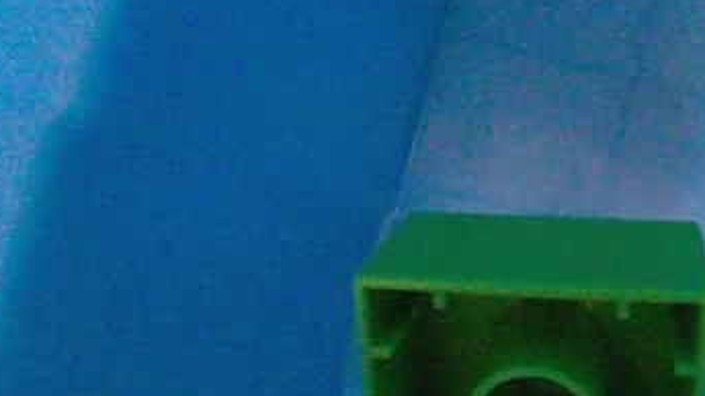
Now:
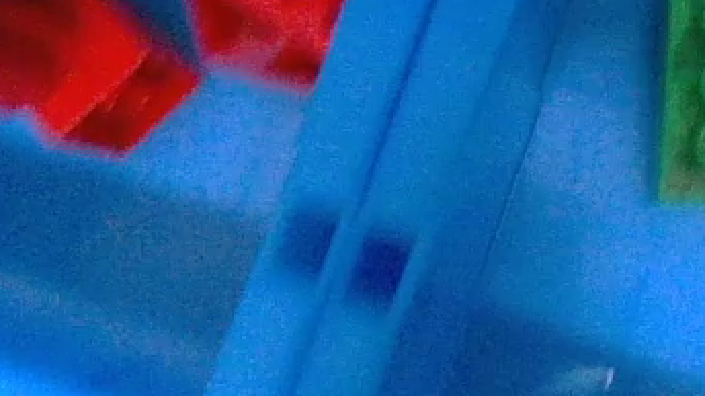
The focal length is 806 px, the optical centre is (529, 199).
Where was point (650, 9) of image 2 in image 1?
hidden
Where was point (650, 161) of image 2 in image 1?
out of view
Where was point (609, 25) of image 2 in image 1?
hidden
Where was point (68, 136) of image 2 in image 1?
out of view
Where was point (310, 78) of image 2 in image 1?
hidden
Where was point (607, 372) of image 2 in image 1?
out of view
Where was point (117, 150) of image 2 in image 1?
out of view
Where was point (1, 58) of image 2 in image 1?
out of view
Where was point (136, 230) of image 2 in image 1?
out of view
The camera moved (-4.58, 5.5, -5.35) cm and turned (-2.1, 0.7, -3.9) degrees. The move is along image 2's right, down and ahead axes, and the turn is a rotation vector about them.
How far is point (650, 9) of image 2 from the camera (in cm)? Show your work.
In image 1: hidden, so can't triangulate
Depth: about 22.1 cm
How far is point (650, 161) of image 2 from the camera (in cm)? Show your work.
In image 1: out of view, so can't triangulate
Depth: about 22.0 cm
